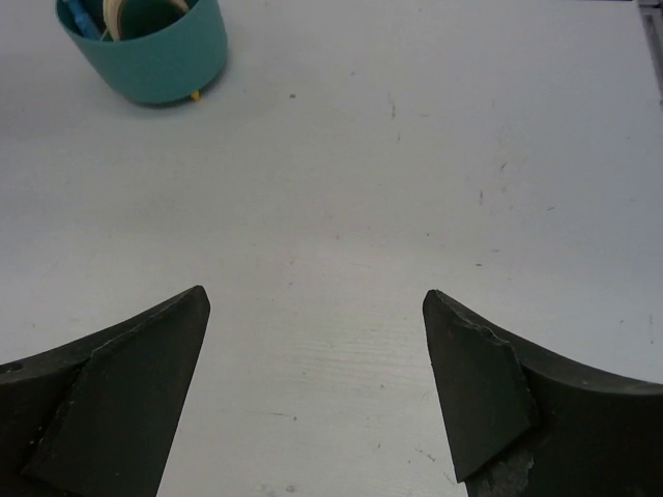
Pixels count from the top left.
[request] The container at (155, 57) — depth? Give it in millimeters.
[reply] 376
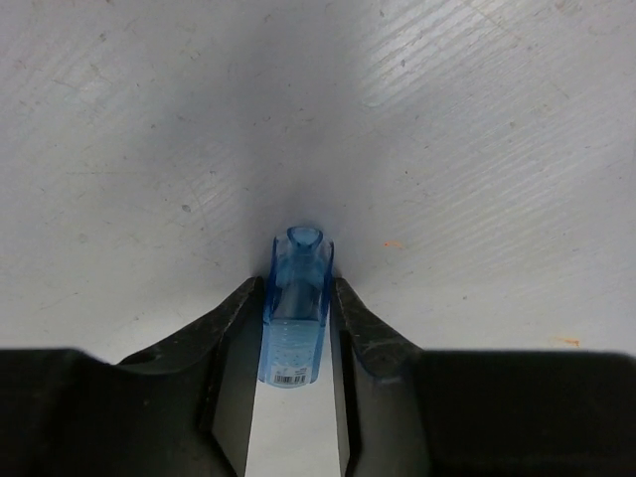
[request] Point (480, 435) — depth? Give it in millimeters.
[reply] 30
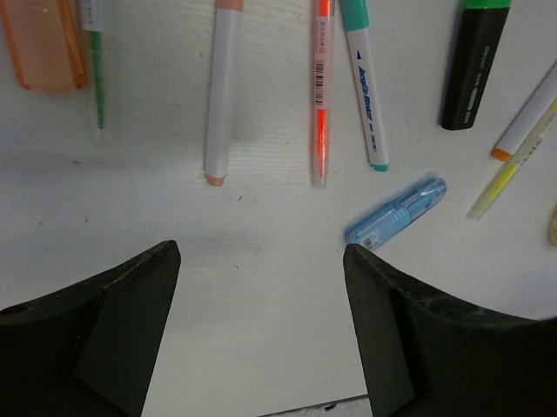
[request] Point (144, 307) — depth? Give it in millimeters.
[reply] 111
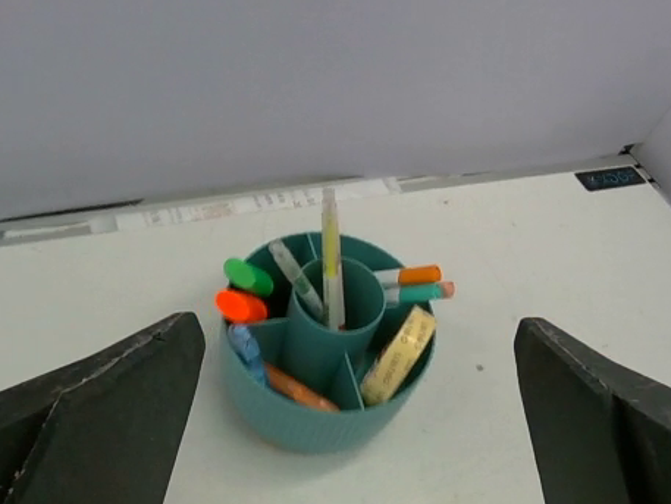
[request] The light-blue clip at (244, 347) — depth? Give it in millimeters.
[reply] 359
